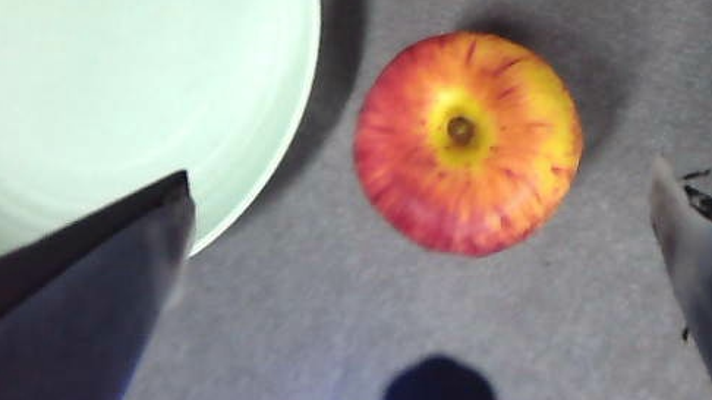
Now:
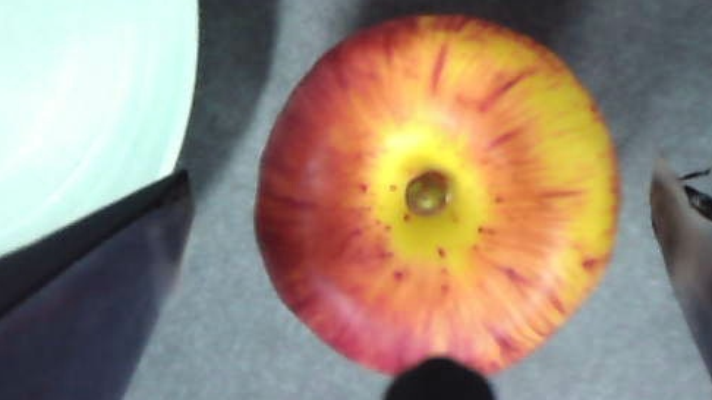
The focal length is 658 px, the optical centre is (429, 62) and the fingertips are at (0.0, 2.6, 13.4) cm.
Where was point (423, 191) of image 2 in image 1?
[459, 122]
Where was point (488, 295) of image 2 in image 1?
[494, 187]
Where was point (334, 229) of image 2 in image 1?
[404, 145]
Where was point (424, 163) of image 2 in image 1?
[459, 110]
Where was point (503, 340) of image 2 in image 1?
[502, 217]
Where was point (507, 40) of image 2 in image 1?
[512, 42]
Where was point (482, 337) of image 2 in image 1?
[490, 214]
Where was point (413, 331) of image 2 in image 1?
[448, 209]
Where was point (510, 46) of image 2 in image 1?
[514, 45]
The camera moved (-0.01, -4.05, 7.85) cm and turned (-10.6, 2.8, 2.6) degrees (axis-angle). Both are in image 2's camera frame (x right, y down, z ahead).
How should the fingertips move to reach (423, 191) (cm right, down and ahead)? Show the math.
In image 1: (459, 122)
Lens distortion: small
Corrected for the turn = (459, 122) rotated by (10.6, -2.8, -2.6) degrees = (427, -1)
Disparity in y = -1 - 191 = -192 px
Pixels from centre = -1 - 62 = -63 px
Depth = (focal length · move down - pixels from centre · move ahead) / disparity = (658 · (-4.05) - (-63) · 7.85) / (-192) = (-2664.9 - (-494.55)) / (-192) = -2170.35 / (-192) = 11.3 cm
Right of the camera = (x - centre x) · depth / focal length = (423 - 429) · 11.3 / 658 = -0.1 cm
Down from the camera = (y - centre y) · depth / focal length = (191 - 62) · 11.3 / 658 = 2.2 cm
Offset = (right, down, depth) - fingertips = (-0.1, 2.2, 11.3) - (0.0, 2.6, 13.4) = (-0.1, -0.4, -2.1) cm
If I closed now, would that point be between the fingertips? maybe
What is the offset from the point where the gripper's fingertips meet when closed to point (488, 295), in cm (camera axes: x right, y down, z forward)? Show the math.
In image 1: (494, 187)
Lens distortion: small
Corrected for the turn = (494, 187) rotated by (10.6, -2.8, -2.6) degrees = (463, 61)
Disparity in y = 61 - 295 = -234 px
Pixels from centre = 61 - 62 = -1 px
Depth = (focal length · move down - pixels from centre · move ahead) / disparity = (658 · (-4.05) - (-1) · 7.85) / (-234) = (-2664.9 - (-7.85)) / (-234) = -2657.05 / (-234) = 11.4 cm
Right of the camera = (x - centre x) · depth / focal length = (488 - 429) · 11.4 / 658 = 1.0 cm
Down from the camera = (y - centre y) · depth / focal length = (295 - 62) · 11.4 / 658 = 4.0 cm
Offset = (right, down, depth) - fingertips = (1.0, 4.0, 11.4) - (0.0, 2.6, 13.4) = (1.0, 1.4, -2.0) cm
If I closed now, would that point be between the fingertips? yes
